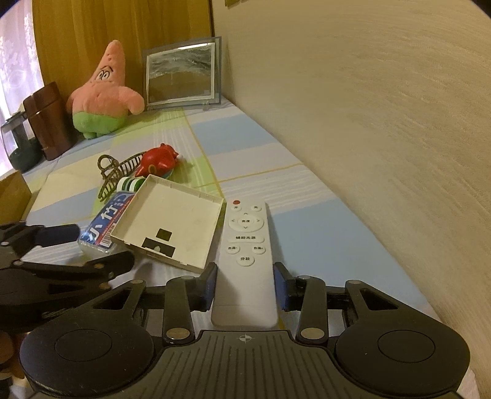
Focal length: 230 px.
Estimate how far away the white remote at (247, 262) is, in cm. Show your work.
True size ≈ 3.5 cm
Edge pixels: (216, 262), (273, 262)
Size in the image = 273 − 216 = 57 px
Depth = focal length × true size ÷ size in the image = 230 × 3.5 ÷ 57 = 14.1 cm
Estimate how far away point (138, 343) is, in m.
0.05
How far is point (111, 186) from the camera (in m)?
0.29
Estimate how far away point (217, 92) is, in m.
0.48
